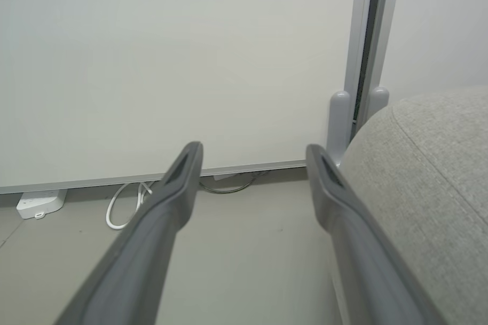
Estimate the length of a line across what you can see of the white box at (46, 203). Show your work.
Physical span ≈ 10.4 cm
Edges: (16, 207), (63, 202)
Span in pixels = √((63 − 16)² + (207 − 202)²) = 47 px
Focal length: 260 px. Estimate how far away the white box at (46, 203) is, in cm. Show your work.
Distance from the camera = focal length × physical span ÷ span in pixels = 260 × 10.4 ÷ 47 = 57.5 cm
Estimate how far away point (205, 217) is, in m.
0.581
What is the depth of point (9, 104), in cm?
48.0
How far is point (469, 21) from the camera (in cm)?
46.6
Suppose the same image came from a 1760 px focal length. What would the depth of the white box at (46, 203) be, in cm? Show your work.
Distance from the camera = focal length × physical span ÷ span in pixels = 1760 × 10.4 ÷ 47 = 389.4 cm
